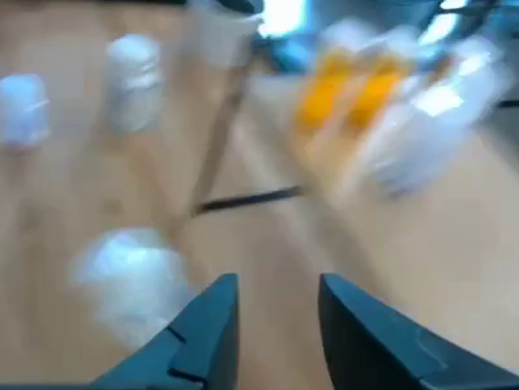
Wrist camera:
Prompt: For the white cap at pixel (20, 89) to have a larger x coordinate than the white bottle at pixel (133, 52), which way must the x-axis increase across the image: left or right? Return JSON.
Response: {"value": "left"}

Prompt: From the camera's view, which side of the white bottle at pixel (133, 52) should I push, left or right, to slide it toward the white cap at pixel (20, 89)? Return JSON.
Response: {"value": "right"}

